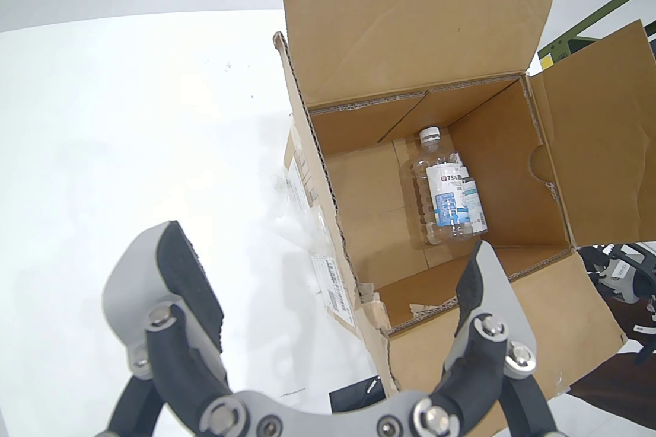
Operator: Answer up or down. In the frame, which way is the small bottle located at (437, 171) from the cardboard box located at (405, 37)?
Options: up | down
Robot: down
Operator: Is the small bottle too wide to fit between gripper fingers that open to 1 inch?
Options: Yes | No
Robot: Yes
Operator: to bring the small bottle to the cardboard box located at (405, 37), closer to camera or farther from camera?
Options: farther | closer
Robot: closer
